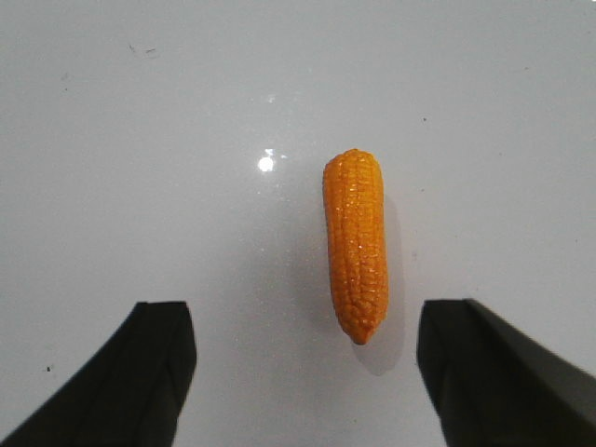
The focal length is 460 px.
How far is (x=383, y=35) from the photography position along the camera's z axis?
424mm

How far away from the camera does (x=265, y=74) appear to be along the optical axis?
43.0 cm

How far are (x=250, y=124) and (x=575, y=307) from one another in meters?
0.285

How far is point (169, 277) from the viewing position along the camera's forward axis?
0.362 meters

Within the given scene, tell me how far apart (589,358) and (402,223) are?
0.145m

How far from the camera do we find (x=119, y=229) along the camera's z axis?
386 mm

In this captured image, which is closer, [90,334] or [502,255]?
[502,255]

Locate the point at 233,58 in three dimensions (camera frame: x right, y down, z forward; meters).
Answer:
(-0.059, -0.149, 0.444)

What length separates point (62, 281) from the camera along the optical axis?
0.374 metres

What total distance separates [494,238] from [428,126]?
0.106 m

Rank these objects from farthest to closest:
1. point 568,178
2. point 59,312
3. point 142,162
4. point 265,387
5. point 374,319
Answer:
point 142,162, point 59,312, point 568,178, point 265,387, point 374,319

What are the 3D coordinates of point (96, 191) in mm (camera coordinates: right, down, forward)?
(-174, -19, 405)

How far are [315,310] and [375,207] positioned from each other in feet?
0.287

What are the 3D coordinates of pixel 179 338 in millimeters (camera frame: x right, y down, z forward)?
(-25, 28, 101)

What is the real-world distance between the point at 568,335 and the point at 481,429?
268 millimetres

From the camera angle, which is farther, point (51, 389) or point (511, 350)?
point (51, 389)

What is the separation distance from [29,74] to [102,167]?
0.526ft

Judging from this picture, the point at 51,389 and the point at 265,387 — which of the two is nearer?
the point at 265,387

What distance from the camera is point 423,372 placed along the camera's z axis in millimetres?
111

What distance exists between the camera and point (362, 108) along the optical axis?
39.6cm

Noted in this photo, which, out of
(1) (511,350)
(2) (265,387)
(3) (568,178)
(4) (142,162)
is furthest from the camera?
(4) (142,162)

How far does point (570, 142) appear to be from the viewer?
1.154 feet

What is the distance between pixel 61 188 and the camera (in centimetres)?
41.2
